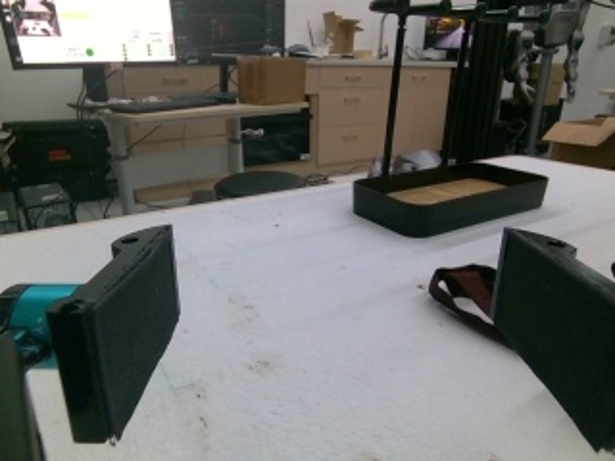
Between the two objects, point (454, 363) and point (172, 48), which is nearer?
point (454, 363)

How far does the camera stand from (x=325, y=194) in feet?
1.589

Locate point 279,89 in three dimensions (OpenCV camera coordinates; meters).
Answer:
(-0.115, -0.574, 1.692)

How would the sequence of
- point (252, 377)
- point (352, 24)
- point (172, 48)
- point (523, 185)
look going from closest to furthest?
point (252, 377), point (523, 185), point (172, 48), point (352, 24)

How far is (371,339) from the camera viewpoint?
228 millimetres

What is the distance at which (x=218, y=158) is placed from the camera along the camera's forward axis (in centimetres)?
207.5

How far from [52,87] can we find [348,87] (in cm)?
192.4

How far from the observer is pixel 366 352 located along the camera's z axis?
0.714ft

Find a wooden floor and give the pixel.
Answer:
(442, 193)

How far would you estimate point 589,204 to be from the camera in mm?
457

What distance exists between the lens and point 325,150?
305.4 centimetres

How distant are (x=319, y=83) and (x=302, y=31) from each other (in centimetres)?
40.7

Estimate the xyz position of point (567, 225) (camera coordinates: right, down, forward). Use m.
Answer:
(0.244, -0.005, 0.397)

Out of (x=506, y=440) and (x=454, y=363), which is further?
(x=454, y=363)

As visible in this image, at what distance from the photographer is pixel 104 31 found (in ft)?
4.845

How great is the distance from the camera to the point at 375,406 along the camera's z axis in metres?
0.183

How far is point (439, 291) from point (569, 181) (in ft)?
1.326

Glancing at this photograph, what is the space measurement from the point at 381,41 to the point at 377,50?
0.072 meters

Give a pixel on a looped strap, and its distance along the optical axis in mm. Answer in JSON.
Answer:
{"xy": [462, 289], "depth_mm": 247}
